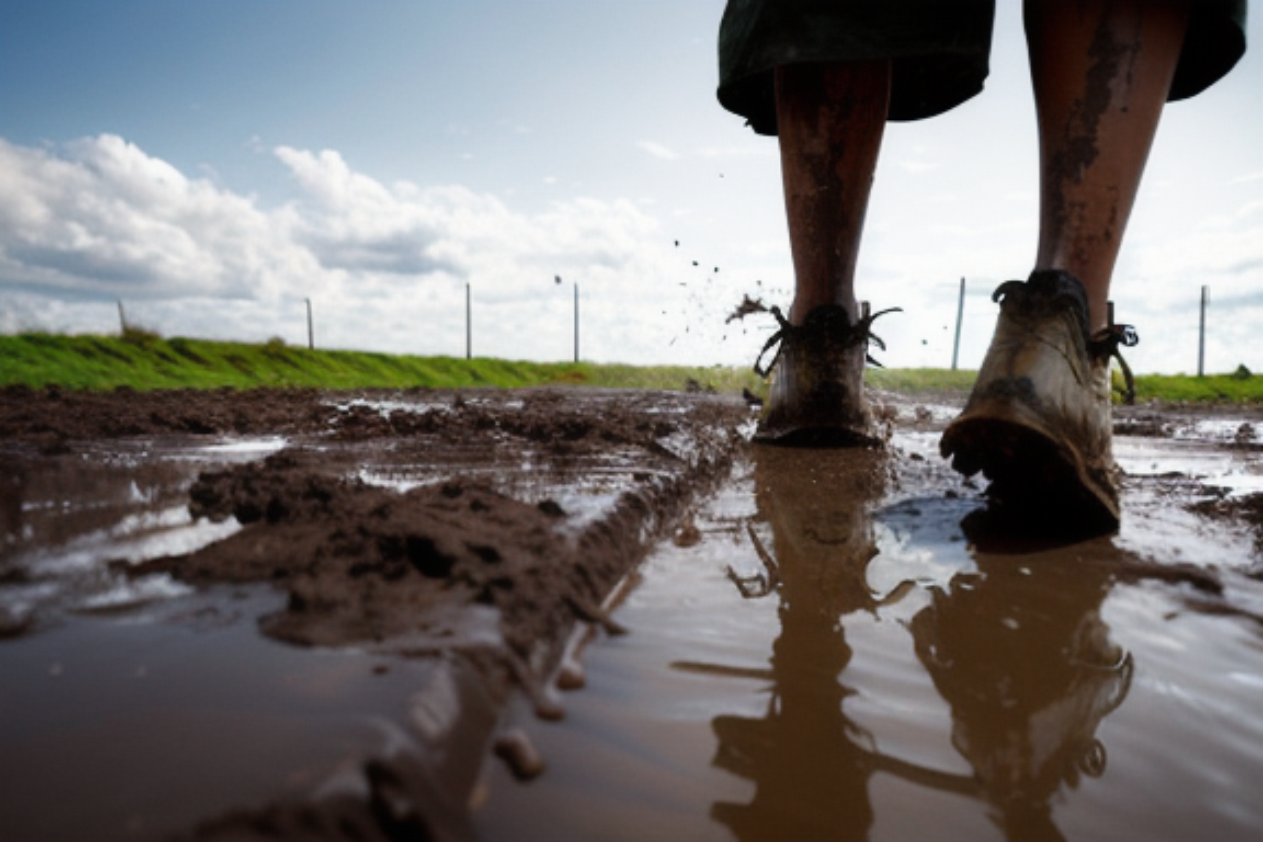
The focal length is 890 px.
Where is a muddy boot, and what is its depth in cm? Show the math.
Position in the image: (1044, 411)
Edge pixels: (1040, 272), (1049, 529)
Size in the image = sqrt((1049 - 1040)^2 + (529 - 272)^2) = 257 px
Actual size ≈ 16.0 cm
Distance from the camera = focal length * actual size / size in the image = 890 * 16.0 / 257 = 55.4 cm
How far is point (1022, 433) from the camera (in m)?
0.521
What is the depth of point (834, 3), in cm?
67.9
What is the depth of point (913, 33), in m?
0.674
